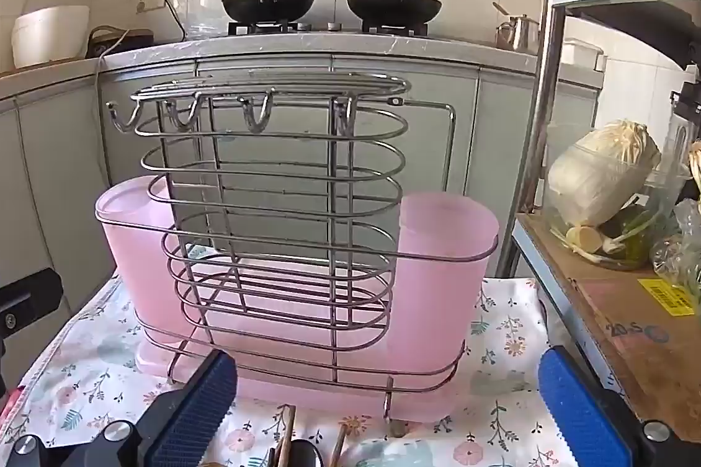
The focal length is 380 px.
Q1. The pink cup at (436,296): how long? I need it in millimetres. Use a full sentence.
A1. The actual length of the pink cup at (436,296) is close to 118 mm.

Q2. What's the depth to the pink cup at (436,296)? I need it in millimetres. Use a full sentence.
A2. The pink cup at (436,296) sits 213 mm from the camera.

Q3. Before I pick it up, is the pink cup at (436,296) wider than 97 mm?
A3. Nope

